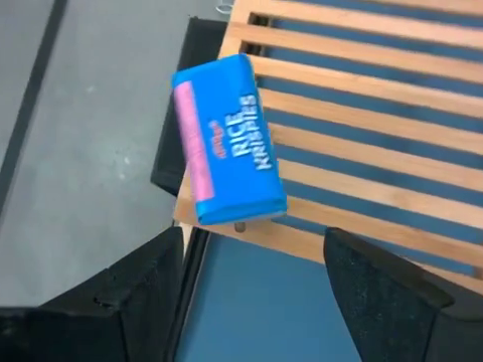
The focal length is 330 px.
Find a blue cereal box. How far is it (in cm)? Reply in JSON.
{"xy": [236, 185], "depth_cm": 15.8}
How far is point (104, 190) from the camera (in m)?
1.242
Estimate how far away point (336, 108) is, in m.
0.262
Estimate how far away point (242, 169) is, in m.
0.158
